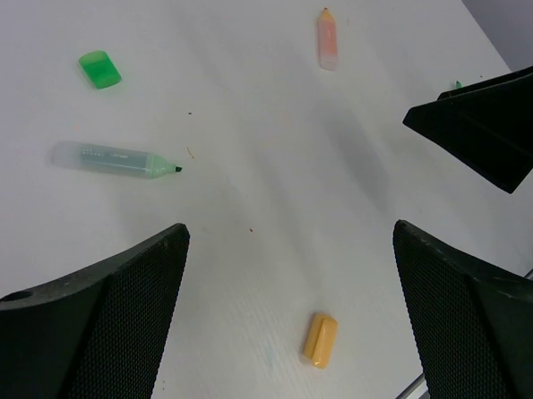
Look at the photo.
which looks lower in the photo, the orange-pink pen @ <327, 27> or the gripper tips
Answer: the gripper tips
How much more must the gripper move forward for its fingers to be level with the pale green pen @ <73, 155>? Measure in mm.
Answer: 134 millimetres
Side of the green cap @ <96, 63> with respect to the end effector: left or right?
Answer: left
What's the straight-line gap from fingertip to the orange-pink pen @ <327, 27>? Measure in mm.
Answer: 401 millimetres
